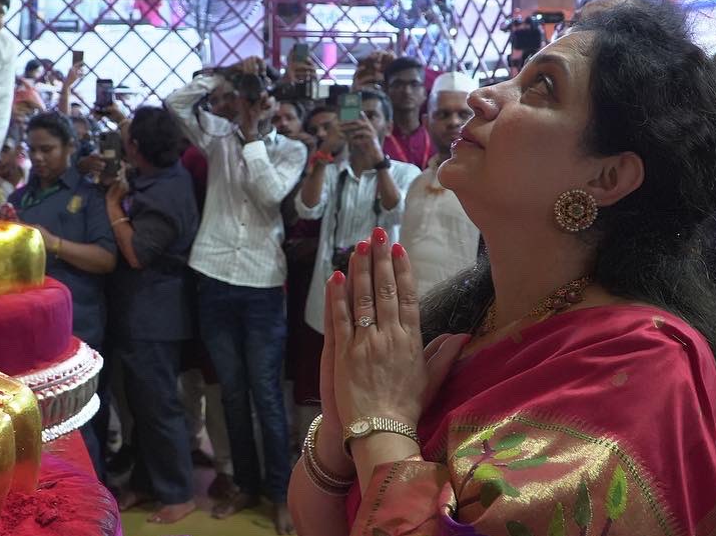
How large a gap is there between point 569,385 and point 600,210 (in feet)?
0.70

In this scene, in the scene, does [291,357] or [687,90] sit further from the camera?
[291,357]

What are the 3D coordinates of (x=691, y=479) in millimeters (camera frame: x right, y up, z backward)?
(244, -156, -794)

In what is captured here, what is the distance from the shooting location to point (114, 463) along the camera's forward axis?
3576mm

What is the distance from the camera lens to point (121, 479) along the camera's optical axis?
3.54 metres

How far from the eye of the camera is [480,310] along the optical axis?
1.12 meters

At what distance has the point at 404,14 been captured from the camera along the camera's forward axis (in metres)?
6.42

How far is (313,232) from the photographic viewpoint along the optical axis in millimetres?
3276

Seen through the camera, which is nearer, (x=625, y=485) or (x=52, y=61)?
(x=625, y=485)

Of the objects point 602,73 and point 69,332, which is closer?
point 602,73

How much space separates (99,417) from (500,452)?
2768 mm

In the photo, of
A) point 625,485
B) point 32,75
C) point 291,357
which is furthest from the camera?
point 32,75

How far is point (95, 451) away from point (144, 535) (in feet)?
1.06

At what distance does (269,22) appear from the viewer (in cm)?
676

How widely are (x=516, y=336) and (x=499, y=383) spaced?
0.25 ft

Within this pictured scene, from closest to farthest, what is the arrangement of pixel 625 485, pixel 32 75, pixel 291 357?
pixel 625 485
pixel 291 357
pixel 32 75

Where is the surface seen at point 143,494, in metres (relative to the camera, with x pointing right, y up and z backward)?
(-0.71, -0.75, -3.41)

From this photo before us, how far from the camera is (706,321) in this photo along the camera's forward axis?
0.96 metres

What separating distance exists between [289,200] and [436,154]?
566 mm

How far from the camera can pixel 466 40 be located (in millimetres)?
7332

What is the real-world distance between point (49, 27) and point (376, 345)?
5949 mm

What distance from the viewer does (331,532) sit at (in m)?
1.00

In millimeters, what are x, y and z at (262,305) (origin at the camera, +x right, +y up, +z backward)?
(-297, -116, -3210)
